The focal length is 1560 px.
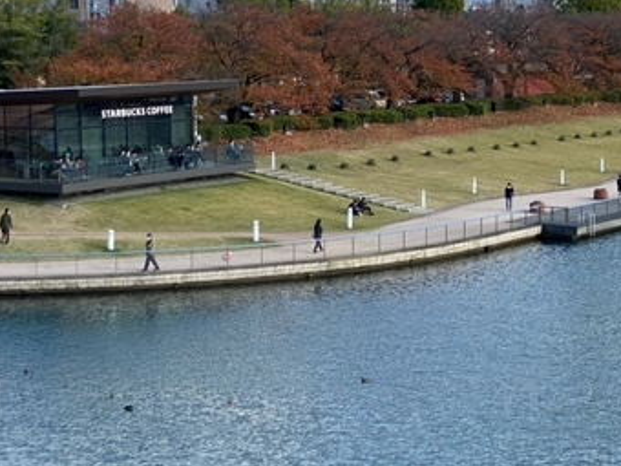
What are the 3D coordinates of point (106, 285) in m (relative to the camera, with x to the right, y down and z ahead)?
(-7.38, 1.92, 56.71)

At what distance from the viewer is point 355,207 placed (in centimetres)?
7115

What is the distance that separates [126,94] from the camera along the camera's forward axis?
226 feet

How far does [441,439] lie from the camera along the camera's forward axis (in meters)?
38.9

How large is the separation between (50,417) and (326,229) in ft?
95.5

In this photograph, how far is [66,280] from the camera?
185ft

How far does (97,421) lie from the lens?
40.6m

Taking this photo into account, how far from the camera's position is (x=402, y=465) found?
36.9m

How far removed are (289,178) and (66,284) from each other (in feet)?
76.7

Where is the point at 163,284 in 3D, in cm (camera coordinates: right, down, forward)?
(-541, 188, 5755)

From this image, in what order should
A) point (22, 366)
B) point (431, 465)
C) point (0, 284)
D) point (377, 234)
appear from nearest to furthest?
point (431, 465)
point (22, 366)
point (0, 284)
point (377, 234)

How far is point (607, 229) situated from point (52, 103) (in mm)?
26774

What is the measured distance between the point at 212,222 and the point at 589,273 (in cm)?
1620

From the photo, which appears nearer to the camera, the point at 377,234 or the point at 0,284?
the point at 0,284

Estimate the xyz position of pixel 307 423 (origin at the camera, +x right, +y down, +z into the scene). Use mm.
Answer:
(-69, 4900, 40359)

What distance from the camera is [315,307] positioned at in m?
54.8

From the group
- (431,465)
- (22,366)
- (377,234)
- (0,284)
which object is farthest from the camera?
(377,234)

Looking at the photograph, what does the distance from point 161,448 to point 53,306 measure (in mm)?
17437

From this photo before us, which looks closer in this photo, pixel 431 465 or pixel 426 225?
pixel 431 465

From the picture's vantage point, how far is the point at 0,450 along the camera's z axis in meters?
38.1

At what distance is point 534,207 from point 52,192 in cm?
2305

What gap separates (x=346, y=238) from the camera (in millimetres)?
65501

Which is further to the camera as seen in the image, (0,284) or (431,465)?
(0,284)
